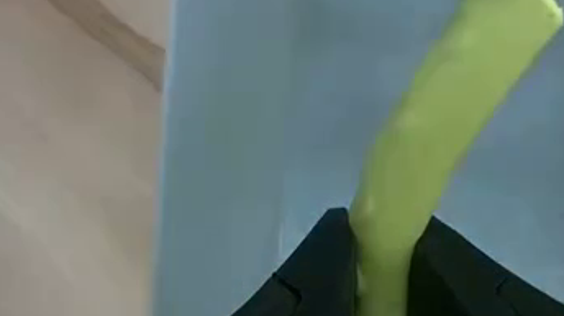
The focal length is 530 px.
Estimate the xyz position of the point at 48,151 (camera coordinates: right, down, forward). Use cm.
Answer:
(-8.7, -0.3, 21.0)

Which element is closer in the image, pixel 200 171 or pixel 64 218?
pixel 200 171

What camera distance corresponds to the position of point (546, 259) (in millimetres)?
167

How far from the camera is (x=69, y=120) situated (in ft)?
0.68

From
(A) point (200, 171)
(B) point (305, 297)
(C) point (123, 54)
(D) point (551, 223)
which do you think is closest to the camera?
(B) point (305, 297)

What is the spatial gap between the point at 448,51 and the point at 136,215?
0.500ft

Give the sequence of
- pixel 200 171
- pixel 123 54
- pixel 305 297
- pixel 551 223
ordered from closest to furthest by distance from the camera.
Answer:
pixel 305 297
pixel 200 171
pixel 551 223
pixel 123 54

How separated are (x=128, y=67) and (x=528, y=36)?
154mm

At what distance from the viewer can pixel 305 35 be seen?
0.583ft

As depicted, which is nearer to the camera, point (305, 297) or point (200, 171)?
point (305, 297)

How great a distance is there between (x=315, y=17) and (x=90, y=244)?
120 mm

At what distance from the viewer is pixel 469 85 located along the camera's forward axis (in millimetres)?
77

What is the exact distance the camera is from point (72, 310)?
8.47 inches

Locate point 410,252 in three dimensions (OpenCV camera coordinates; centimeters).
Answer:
(2.2, 1.6, 8.8)

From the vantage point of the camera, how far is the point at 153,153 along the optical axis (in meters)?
0.20

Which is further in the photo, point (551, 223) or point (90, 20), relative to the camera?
point (90, 20)

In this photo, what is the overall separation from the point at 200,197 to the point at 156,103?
80 millimetres

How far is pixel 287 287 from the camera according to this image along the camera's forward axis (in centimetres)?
7.2

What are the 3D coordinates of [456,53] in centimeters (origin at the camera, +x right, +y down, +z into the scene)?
(2.6, -1.6, 7.8)

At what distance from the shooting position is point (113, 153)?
20.4cm

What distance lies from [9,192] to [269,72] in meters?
0.12

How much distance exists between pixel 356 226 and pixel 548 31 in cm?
4.2

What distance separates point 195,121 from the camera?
0.383 ft
